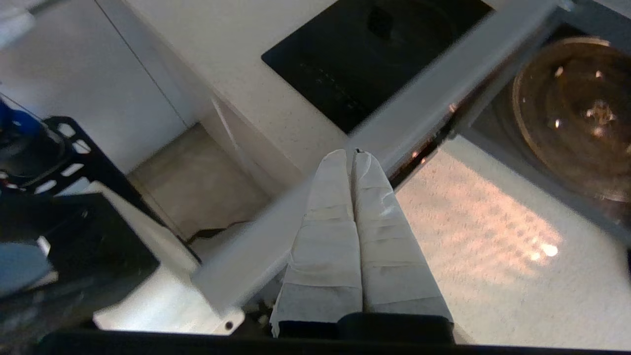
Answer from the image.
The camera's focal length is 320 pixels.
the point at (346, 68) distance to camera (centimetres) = 55.0
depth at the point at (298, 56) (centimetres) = 56.4
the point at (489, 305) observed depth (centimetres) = 45.2
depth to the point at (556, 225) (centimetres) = 48.6
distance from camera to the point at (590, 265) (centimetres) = 46.8
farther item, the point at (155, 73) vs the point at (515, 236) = point at (155, 73)
